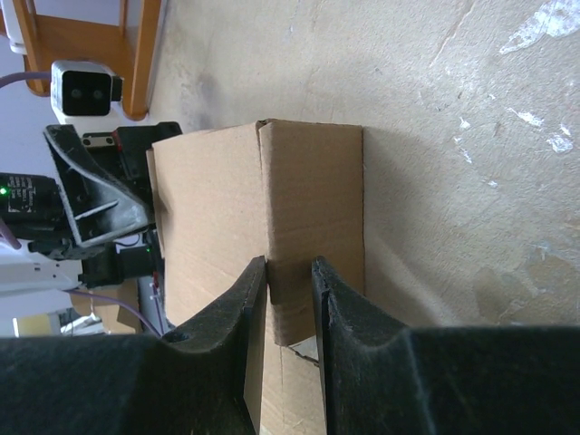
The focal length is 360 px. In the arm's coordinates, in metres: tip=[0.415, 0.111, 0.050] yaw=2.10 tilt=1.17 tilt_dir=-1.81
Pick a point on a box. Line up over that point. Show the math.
Box: at (270, 188)
Spot straight below the gripper: (342, 251)
Error right in the picture ≈ 0.003 m
Error up in the picture ≈ 0.031 m
Picture right, in the arm's axes = (cos(yaw), sin(yaw)) = (cos(2.10), sin(2.10)) = (-0.505, 0.863)
Picture up, in the arm's axes = (-sin(yaw), cos(yaw)) = (-0.863, -0.505)
Move = error right × picture right + error up × picture up = 0.003 × (-0.505, 0.863) + 0.031 × (-0.863, -0.505) = (-0.028, -0.013) m
New position = tip + move = (0.415, 0.111) + (-0.028, -0.013) = (0.387, 0.098) m
Length of the move = √((-0.028)² + (-0.013)²) = 0.031 m
Lined up before moving (within 0.02 m)? 0.031 ≥ 0.02, so no
